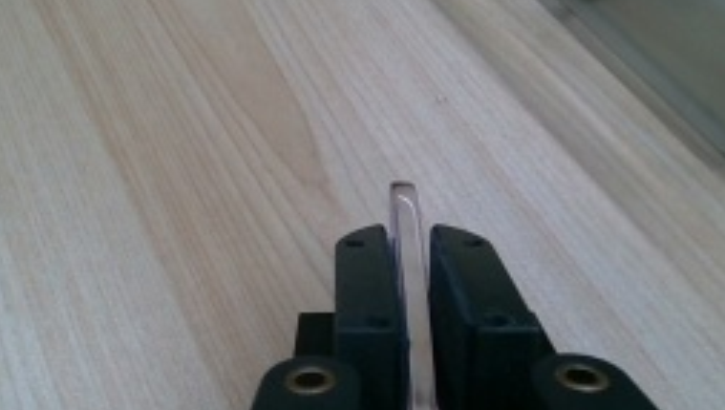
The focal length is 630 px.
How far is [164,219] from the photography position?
0.137m

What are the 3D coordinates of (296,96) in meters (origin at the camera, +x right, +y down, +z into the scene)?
(-0.016, -0.027, 0.156)

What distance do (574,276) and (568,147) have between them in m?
0.034

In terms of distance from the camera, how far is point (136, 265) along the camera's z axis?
13.1 cm

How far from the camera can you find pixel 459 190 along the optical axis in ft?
0.466

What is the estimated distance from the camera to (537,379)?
0.068m

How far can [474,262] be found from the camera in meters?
0.088

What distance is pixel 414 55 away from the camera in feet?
0.537

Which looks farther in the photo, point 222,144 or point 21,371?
point 222,144

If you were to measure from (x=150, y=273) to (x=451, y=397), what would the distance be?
77 millimetres

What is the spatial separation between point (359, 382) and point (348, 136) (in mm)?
85

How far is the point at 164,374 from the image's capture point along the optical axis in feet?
0.391

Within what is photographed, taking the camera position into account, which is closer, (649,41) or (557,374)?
(557,374)

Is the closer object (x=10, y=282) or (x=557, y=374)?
(x=557, y=374)

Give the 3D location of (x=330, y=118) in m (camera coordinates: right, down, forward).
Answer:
(-0.008, -0.021, 0.153)

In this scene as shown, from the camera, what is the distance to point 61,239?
0.134 m

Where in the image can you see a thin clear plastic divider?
(411, 302)

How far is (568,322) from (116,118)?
114 millimetres
